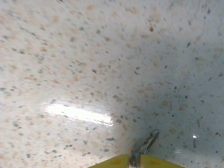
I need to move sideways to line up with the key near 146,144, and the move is 0.8 cm to the right.
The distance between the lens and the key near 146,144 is 10.7 cm.
